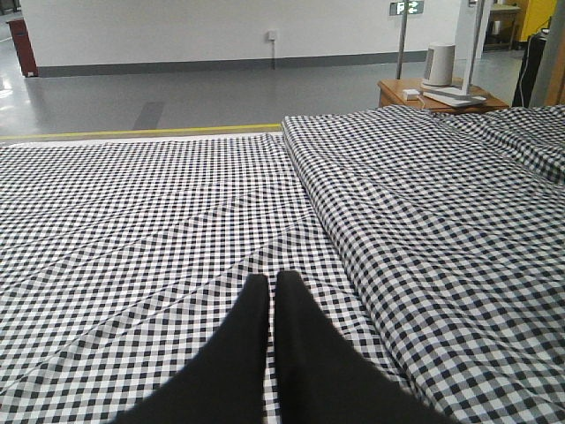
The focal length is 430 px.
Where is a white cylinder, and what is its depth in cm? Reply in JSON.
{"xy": [438, 74], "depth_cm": 191.4}
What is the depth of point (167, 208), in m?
1.067
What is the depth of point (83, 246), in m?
0.931
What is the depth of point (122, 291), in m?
0.795
